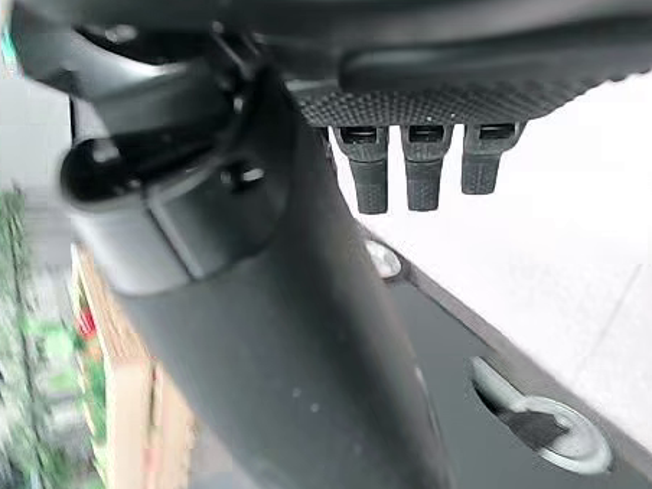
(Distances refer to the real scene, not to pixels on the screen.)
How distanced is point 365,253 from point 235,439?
0.137 feet

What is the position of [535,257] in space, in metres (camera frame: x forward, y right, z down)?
(0.679, 0.341, 0.022)

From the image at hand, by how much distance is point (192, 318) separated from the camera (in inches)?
2.67

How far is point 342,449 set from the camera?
0.268 ft

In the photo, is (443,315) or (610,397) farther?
(443,315)

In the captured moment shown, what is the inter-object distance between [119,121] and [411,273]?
2.945 ft

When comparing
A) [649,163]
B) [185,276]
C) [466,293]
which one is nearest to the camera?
[185,276]

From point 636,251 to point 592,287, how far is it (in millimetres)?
82

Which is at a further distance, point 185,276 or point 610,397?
point 610,397

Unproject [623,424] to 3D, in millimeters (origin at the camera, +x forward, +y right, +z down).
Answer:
(573, 423, 258)

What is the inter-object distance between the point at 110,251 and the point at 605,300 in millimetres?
685

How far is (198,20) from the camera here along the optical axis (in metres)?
0.055

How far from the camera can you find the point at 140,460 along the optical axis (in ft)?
2.723

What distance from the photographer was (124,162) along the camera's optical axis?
0.065 metres

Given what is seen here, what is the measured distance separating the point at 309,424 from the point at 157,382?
767mm

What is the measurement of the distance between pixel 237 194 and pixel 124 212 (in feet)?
0.047

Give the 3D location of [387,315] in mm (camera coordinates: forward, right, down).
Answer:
(86, 12, 14)

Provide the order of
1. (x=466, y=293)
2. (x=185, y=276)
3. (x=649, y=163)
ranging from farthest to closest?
(x=466, y=293) → (x=649, y=163) → (x=185, y=276)

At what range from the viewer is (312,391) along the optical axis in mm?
76

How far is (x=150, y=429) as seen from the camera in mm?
805

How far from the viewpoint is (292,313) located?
0.070 m

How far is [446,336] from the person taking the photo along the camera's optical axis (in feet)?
2.468
